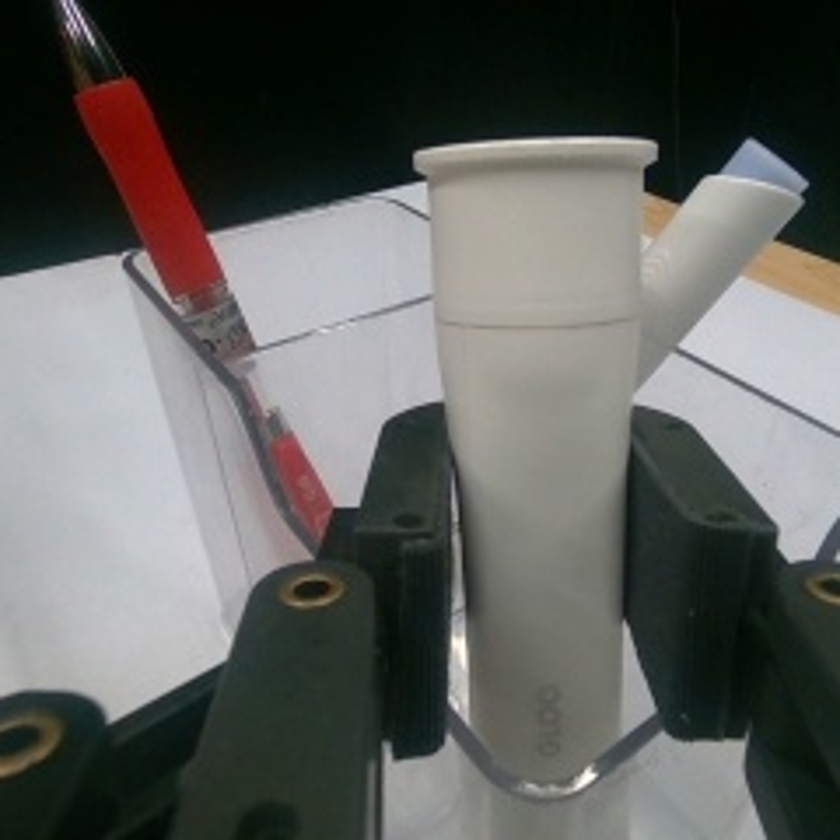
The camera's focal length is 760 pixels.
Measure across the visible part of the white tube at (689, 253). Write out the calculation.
Actual size ≈ 1.2 cm
Edge pixels: (666, 232), (726, 286)
Size in pixels = sqrt((726 - 666)^2 + (286 - 232)^2) = 81 px
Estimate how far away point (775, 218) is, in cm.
10.1
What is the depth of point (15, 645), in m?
0.198
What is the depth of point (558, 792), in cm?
7.5
